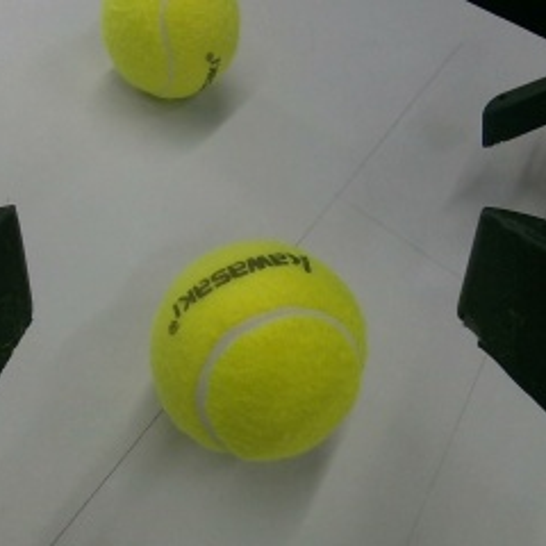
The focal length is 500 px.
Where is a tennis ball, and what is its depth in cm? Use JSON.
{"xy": [258, 346], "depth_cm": 12.5}
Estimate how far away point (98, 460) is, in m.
0.161
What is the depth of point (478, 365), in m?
0.206
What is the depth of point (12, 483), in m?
0.153
